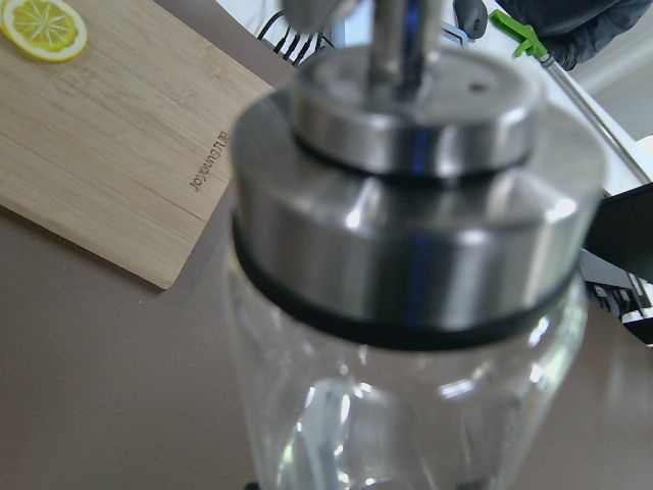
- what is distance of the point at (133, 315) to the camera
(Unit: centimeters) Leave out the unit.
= 36.7
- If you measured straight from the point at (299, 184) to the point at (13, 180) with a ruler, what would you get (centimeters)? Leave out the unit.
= 20.5
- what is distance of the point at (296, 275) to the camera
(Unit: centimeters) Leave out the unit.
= 34.9
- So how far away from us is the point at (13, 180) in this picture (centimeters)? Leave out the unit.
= 33.8
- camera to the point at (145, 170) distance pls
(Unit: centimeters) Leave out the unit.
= 39.1
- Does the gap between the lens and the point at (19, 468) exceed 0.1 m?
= Yep.
